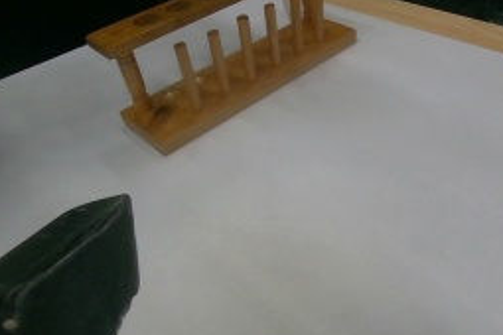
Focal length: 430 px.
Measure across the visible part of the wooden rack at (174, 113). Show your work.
Real size ≈ 19.6 cm
Opposite edges: (130, 93), (323, 12)
Size in the image = √((323 − 130)² + (93 − 12)²) = 209 px
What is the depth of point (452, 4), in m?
1.54
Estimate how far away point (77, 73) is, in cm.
46.0
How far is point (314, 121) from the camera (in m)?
0.36
